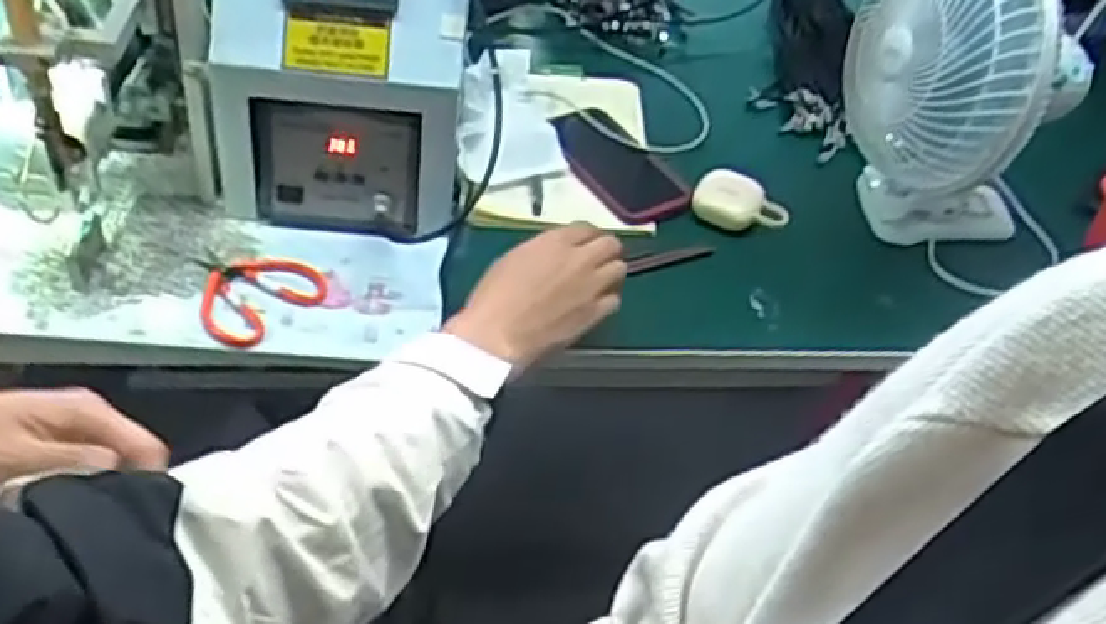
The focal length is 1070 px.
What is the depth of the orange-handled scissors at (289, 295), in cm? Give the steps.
Edge pixels: (200, 299), (327, 297)
Actual span across the view ≈ 9.9 cm
Span in pixels = √((327 − 200)² + (299 − 297)²) = 127 px
Distance = focal length × actual span ÷ span in pixels = 1070 × 9.9 ÷ 127 = 83.4 cm
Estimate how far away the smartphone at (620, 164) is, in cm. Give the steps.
Edge pixels: (561, 116), (670, 217)
Actual span across the view ≈ 13.7 cm
Span in pixels = √((670 − 561)² + (217 − 116)²) = 149 px
Distance = focal length × actual span ÷ span in pixels = 1070 × 13.7 ÷ 149 = 98.4 cm
